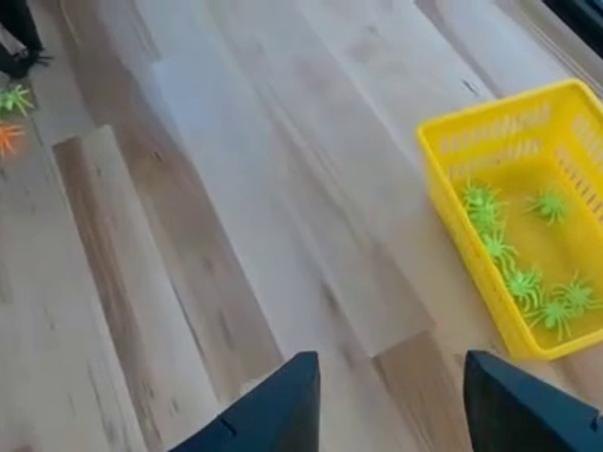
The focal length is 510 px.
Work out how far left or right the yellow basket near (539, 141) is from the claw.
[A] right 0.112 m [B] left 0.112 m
A
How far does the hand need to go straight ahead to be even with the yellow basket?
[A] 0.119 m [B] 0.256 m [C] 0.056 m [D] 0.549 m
B
